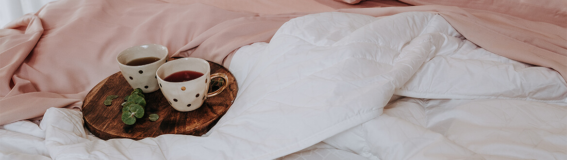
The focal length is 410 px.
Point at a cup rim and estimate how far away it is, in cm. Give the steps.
Pixel: (180, 60)
Opposite edges: (155, 73), (209, 65)
Size in the image = √((209 - 155)² + (73 - 65)²) = 55 px
Physical size ≈ 9.0 cm
Depth = focal length · physical size / size in the image = 410 · 9.0 / 55 = 67.1 cm
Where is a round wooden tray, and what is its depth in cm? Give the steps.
Pixel: (155, 105)
Opposite edges: (83, 114), (229, 106)
Size in the image = √((229 - 83)² + (114 - 106)²) = 146 px
Physical size ≈ 24.9 cm
Depth = focal length · physical size / size in the image = 410 · 24.9 / 146 = 69.9 cm
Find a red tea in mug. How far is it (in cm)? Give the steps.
Pixel: (183, 76)
Opposite edges: (163, 78), (202, 73)
Size in the image = √((202 - 163)² + (78 - 73)²) = 39 px
Physical size ≈ 6.9 cm
Depth = focal length · physical size / size in the image = 410 · 6.9 / 39 = 72.5 cm
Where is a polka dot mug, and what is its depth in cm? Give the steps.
Pixel: (187, 82)
Opposite edges: (158, 82), (226, 85)
Size in the image = √((226 - 158)² + (85 - 82)²) = 68 px
Physical size ≈ 11.5 cm
Depth = focal length · physical size / size in the image = 410 · 11.5 / 68 = 69.3 cm
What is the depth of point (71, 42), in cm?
93.0
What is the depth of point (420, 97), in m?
0.64
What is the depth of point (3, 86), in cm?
77.2
